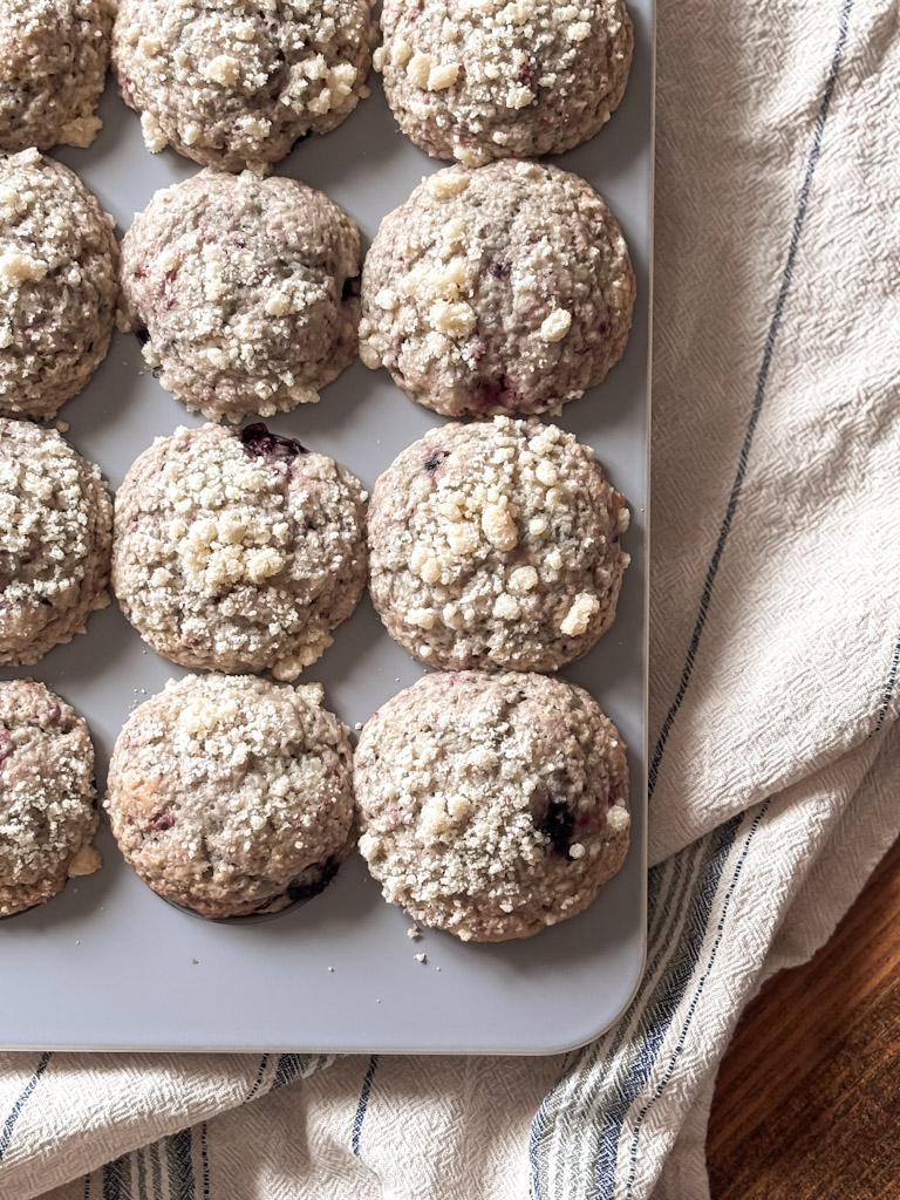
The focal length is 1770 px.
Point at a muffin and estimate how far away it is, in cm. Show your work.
Location: (491, 803)
Opposite edges: (354, 771), (628, 832)
Apparent size = √((628 - 354)² + (832 - 771)²) = 281 px
Real size ≈ 7.8 cm
Distance from the camera = focal length · real size / apparent size = 1770 · 7.8 / 281 = 49.1 cm
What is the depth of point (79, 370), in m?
0.504
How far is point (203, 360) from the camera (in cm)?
49.6
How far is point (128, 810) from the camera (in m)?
0.497
